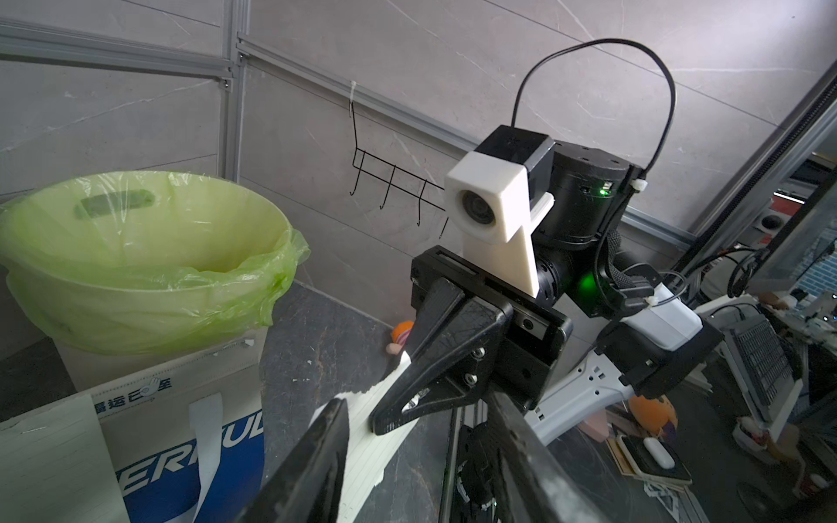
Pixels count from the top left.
> With depth held fixed, what translation aligns the gripper with the lined receipt at <364, 446>?
Options: left: 25 mm, then down: 53 mm | left: 25 mm, then up: 53 mm | right: 25 mm, then down: 53 mm | right: 25 mm, then up: 53 mm
left: 25 mm, then down: 53 mm
> how far away is the lined receipt at <364, 446> from the camera in this shot
Options: 256 mm | 139 mm | 470 mm | 76 mm
139 mm
